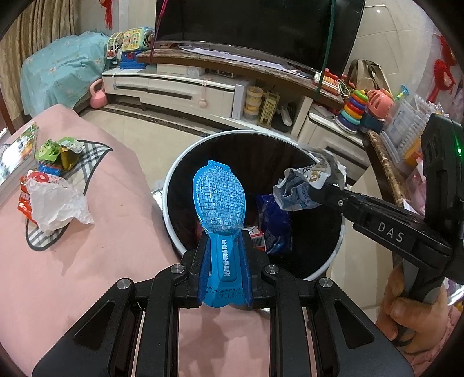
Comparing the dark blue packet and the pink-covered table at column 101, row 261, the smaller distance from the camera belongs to the pink-covered table.
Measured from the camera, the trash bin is 18.5 cm away.
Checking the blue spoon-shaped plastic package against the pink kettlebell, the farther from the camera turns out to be the pink kettlebell.
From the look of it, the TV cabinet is 91.3 cm from the camera.
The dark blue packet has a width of 4.9 cm.
